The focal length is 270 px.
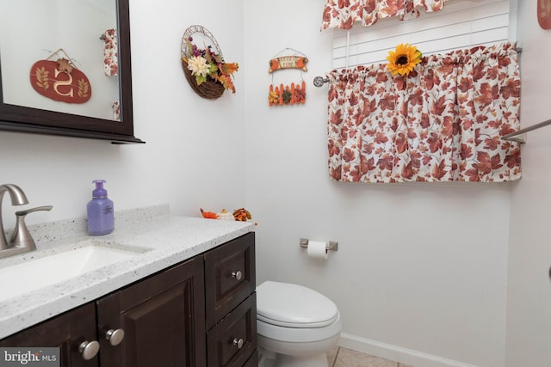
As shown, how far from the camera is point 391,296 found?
5.81 feet

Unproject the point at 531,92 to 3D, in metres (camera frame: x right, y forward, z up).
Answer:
(1.21, 1.28, 0.43)

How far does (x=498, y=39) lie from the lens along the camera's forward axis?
1445 mm

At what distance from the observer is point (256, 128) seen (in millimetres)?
2102

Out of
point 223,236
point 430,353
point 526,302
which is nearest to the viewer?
point 223,236

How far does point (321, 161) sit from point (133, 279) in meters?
1.46

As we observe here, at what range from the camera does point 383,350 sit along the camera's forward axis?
5.87ft

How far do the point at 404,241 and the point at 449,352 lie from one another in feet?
2.33

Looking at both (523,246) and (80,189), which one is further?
(523,246)

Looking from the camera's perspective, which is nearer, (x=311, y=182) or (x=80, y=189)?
(x=80, y=189)

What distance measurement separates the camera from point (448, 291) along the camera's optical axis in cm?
163

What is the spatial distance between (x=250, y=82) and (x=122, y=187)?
1.29 meters

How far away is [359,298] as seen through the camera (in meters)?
1.85

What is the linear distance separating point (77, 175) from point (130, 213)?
259mm

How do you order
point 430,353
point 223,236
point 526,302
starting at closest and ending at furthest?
point 223,236
point 526,302
point 430,353

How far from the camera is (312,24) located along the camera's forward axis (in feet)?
6.16

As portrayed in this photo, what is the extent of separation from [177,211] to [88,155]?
530 mm

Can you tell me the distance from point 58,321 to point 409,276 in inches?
69.9

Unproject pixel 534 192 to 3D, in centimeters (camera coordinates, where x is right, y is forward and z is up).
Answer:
(119, 125, -4)

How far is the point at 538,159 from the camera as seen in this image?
122 centimetres

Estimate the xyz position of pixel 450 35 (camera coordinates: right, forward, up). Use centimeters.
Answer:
(100, 154, 84)

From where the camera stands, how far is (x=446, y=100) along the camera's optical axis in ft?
4.95

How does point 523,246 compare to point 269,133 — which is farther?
point 269,133
